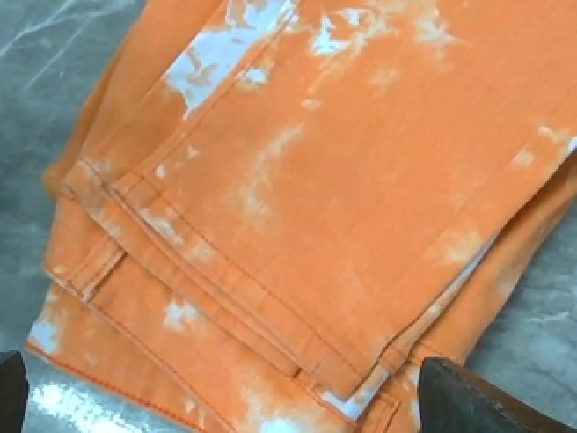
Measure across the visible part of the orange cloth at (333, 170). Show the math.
Real span ≈ 22.0 cm
Edges: (117, 54), (521, 272)
Span in the image = √((521 - 117)² + (272 - 54)²) = 459 px
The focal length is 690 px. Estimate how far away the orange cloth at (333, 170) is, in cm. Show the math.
Depth = focal length · real span / span in the image = 690 · 22.0 / 459 = 33.1 cm
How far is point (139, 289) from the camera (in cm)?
33.2
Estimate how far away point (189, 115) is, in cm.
34.1
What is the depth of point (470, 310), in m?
0.301
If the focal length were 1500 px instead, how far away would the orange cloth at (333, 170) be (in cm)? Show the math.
Depth = focal length · real span / span in the image = 1500 · 22.0 / 459 = 71.9 cm
